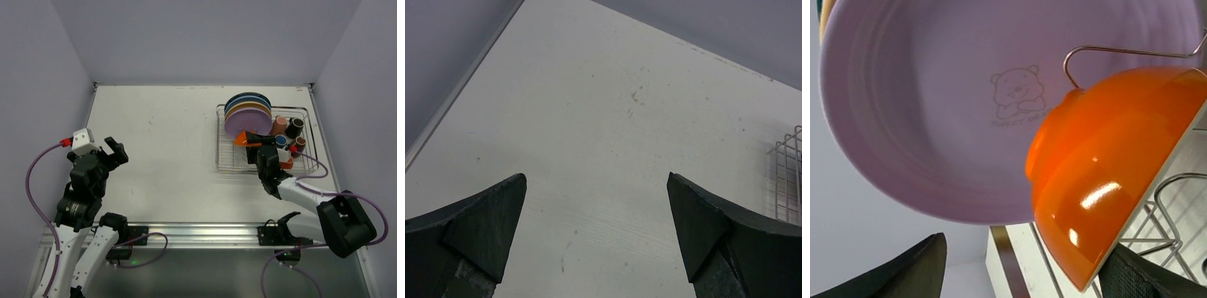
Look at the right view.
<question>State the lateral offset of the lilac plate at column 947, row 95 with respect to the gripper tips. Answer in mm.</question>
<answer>left: 39</answer>
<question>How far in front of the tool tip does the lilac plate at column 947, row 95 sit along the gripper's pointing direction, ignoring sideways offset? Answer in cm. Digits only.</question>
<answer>7.6</answer>
